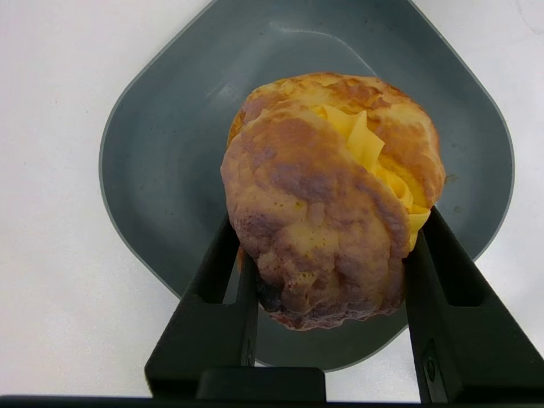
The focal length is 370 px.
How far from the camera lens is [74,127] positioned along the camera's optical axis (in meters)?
0.155

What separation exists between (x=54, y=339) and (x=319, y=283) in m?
0.130

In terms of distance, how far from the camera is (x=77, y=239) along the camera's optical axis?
0.521 ft

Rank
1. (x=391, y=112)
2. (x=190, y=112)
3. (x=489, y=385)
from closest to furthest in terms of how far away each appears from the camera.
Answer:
(x=489, y=385), (x=391, y=112), (x=190, y=112)

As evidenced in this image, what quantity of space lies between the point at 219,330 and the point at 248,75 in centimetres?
10.5

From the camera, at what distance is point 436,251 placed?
0.099 meters

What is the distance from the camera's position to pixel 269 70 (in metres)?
0.150

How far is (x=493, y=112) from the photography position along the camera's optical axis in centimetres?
13.9

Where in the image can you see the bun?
(326,199)

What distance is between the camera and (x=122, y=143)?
141 millimetres

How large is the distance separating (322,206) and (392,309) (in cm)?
4.1

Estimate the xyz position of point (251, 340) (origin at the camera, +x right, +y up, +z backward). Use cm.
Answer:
(-0.5, -3.3, -9.0)

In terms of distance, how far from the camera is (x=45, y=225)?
158 millimetres

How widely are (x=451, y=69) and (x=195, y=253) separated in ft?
0.423

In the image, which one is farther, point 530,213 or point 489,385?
point 530,213

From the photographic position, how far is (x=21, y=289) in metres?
0.159

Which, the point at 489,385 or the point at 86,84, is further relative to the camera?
the point at 86,84

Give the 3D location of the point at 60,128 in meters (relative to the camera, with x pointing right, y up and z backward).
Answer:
(-0.086, 0.031, -0.155)
